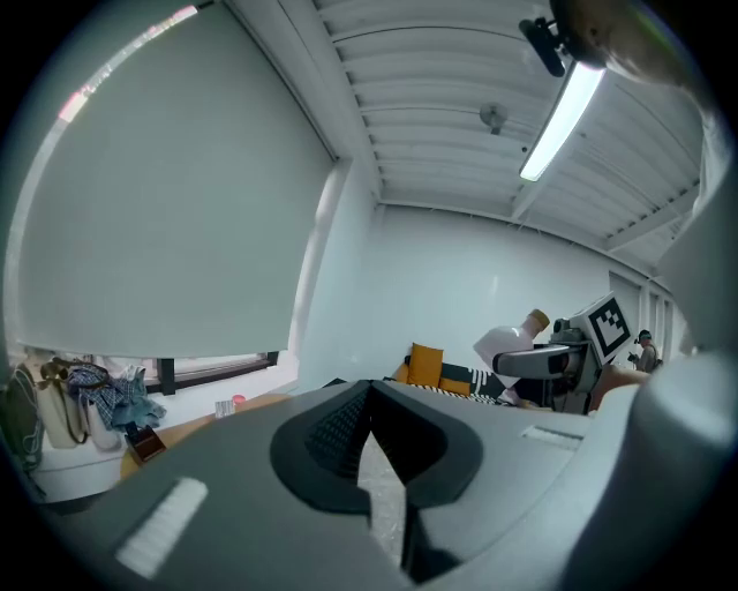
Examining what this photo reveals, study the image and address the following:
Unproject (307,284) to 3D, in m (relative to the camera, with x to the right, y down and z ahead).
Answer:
(-0.538, -0.088, 1.462)

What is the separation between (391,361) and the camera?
221.6 cm

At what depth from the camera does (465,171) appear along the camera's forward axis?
169.0 centimetres

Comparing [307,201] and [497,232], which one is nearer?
[307,201]

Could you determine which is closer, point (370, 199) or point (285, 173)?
point (285, 173)

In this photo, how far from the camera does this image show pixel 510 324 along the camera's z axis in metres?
1.923

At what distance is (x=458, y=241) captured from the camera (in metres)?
2.233

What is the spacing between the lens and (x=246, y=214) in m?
0.881

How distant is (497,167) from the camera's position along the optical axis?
1.455 metres

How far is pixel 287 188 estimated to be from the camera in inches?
44.47

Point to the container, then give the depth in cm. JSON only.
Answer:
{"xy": [505, 342], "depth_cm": 18.8}

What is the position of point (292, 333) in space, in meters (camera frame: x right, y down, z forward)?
(-0.672, 0.336, 1.431)

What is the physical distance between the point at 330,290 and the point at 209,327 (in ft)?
3.560

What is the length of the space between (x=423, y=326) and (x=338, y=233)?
153.0cm

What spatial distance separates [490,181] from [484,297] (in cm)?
149.2

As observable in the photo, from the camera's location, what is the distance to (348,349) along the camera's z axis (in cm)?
235.4

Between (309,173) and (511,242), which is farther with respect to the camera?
(511,242)

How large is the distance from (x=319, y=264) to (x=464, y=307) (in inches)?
72.15
